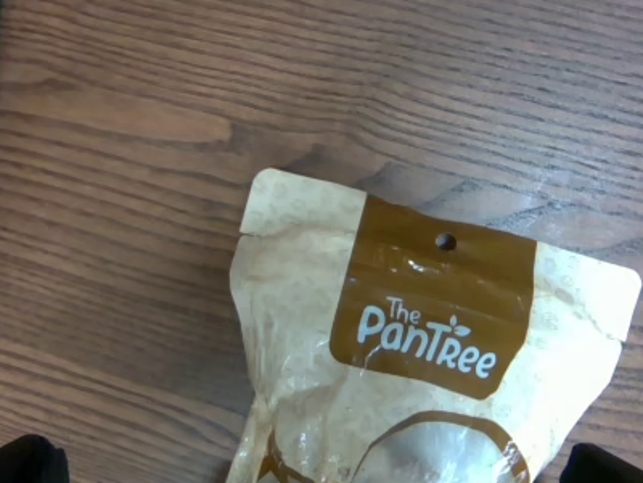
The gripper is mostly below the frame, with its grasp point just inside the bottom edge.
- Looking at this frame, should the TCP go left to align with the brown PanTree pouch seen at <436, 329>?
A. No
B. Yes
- A.
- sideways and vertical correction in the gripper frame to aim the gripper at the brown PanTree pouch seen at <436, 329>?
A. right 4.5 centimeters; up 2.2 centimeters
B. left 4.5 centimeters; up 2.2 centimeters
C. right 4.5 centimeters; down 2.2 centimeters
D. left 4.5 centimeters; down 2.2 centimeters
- C.
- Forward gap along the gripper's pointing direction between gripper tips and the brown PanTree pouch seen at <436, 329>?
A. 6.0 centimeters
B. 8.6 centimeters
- B.
